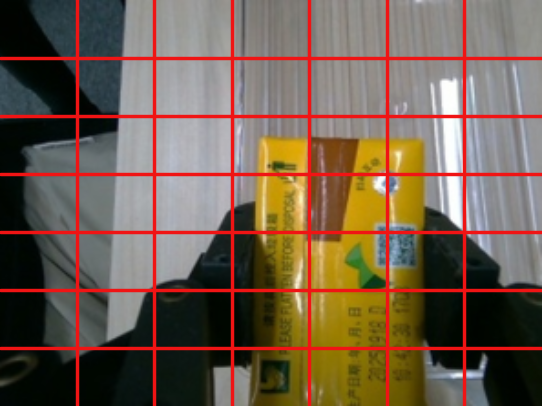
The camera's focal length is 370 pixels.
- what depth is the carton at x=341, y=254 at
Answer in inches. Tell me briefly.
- It's roughly 2.8 inches from the lens.
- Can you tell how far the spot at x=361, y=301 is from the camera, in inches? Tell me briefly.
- The spot at x=361, y=301 sits about 2.7 inches away.
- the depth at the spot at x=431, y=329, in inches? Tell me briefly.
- It's 2.7 inches away.
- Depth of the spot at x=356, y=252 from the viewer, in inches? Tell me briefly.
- The camera is 2.8 inches from the spot at x=356, y=252.
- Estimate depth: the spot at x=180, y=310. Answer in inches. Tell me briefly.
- It's 2.3 inches away.
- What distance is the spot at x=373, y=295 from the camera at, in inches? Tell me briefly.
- Close to 2.7 inches.
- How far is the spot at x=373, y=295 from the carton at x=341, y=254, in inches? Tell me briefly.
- That's roughly 0.4 inches.
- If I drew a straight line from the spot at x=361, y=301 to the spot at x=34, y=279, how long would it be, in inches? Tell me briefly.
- Best guess: 11.8 inches.
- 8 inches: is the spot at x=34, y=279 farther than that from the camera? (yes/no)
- yes
